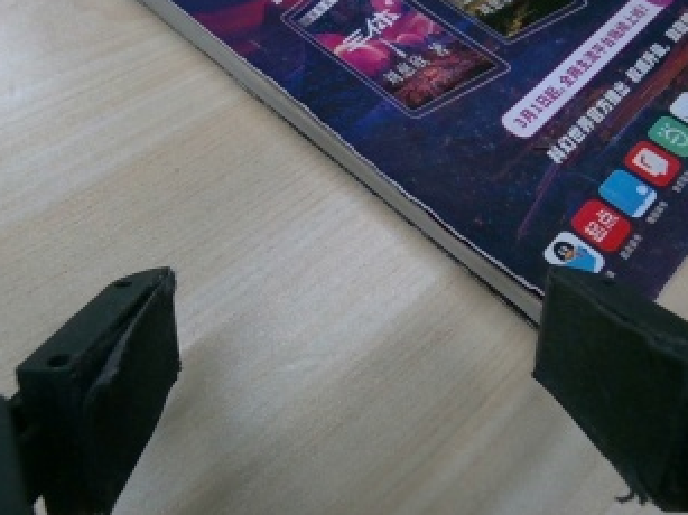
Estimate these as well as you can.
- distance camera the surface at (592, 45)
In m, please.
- 0.167 m.
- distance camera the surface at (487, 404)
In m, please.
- 0.114 m.
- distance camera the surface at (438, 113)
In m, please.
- 0.145 m.
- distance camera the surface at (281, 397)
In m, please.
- 0.109 m.
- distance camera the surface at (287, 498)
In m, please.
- 0.100 m.
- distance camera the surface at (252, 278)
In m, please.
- 0.122 m.
